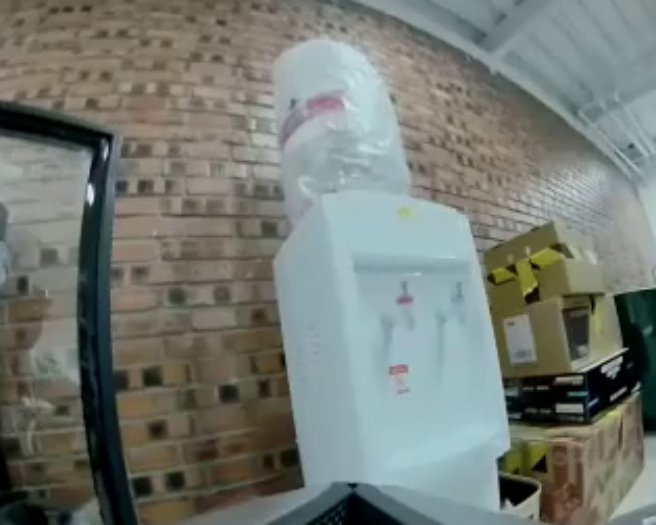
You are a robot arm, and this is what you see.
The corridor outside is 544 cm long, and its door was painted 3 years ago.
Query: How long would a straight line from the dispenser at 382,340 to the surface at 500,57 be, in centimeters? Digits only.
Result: 312.3
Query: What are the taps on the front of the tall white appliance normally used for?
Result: Pouring drinking water
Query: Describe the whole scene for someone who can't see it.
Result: A white water cooler with a plastic-wrapped bottle on top stands against a brick wall. To its right is a stack of boxes, some with yellow and black tape, and to its left is a black-framed panel. A white ceiling with beams shows at the upper right.
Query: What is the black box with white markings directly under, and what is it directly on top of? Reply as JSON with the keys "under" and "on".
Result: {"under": "cardboard box", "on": "large brown cardboard box"}
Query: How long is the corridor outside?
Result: 544 cm
